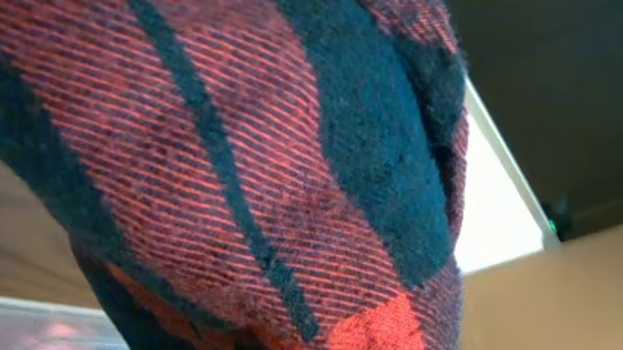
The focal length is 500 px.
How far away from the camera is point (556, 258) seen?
987 mm

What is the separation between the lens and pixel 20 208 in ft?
1.611

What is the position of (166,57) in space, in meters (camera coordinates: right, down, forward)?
(-0.014, -0.012, 0.054)

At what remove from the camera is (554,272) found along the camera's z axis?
38.44 inches

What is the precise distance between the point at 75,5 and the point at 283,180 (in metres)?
0.026

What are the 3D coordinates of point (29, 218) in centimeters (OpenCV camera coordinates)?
(-25.6, 4.2, 49.3)

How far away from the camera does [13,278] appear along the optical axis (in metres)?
0.459

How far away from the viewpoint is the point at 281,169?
0.188 feet

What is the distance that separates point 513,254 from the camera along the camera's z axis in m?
1.020

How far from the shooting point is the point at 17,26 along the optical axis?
0.174 feet

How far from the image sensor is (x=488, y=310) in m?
1.010

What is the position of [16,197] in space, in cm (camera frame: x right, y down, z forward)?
(-26.6, 2.2, 49.1)

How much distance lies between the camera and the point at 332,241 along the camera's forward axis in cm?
5.9
